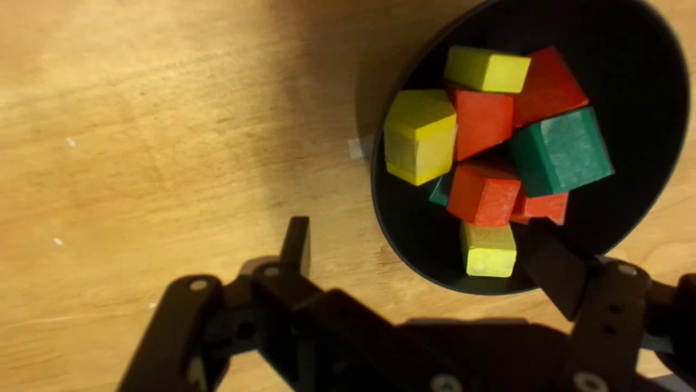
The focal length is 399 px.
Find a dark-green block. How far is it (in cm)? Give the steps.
Pixel: (576, 147)
Edge pixels: (547, 119), (570, 190)
Size in the image = √((570 − 547)² + (190 − 119)²) = 75 px
Physical size ≈ 4.1 cm
Distance = focal length × physical size ÷ size in the image = 399 × 4.1 ÷ 75 = 21.8 cm
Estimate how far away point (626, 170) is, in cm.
24.1
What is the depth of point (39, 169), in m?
0.248
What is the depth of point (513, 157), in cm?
23.7
